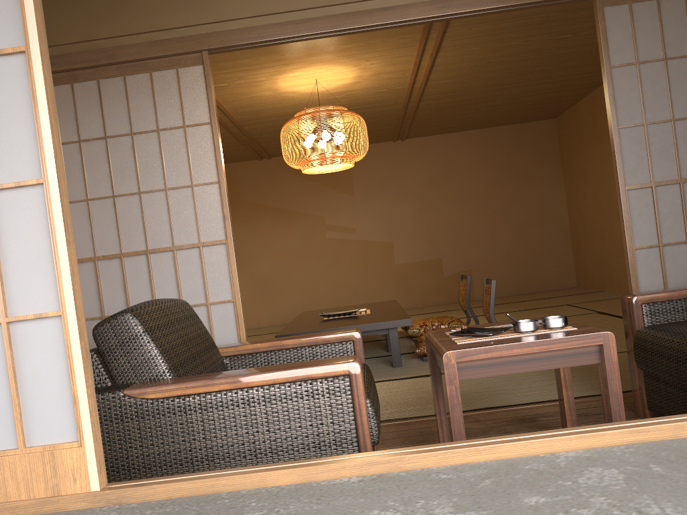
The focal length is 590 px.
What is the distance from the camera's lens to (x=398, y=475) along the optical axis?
1217mm

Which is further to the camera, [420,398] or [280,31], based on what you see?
[420,398]

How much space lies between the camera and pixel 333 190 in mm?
8844

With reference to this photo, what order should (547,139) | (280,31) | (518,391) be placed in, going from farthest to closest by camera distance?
(547,139)
(518,391)
(280,31)

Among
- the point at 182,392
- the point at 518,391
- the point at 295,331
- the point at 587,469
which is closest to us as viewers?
the point at 587,469

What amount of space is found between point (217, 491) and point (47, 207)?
71cm

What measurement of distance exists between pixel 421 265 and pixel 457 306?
3.03 feet

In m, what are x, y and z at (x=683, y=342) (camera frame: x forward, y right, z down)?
(2.07, 1.18, 0.26)

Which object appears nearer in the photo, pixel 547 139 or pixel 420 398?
pixel 420 398

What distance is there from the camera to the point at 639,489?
101cm

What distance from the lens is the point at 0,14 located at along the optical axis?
2910mm

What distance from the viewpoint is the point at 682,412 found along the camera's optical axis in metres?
2.18

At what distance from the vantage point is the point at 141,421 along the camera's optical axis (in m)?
1.78

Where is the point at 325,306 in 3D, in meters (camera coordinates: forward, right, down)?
(8.88, -0.28, 0.56)

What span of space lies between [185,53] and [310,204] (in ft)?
19.5

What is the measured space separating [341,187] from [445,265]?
193cm

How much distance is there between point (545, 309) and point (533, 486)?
5.90 meters

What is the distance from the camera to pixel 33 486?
128 centimetres

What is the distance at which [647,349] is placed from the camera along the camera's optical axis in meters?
2.31

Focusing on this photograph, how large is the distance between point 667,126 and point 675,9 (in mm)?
871

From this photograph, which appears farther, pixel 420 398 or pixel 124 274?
pixel 420 398

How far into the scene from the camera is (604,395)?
1.90 metres

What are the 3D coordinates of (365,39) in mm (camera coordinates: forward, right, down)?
(4593, 168, -1773)
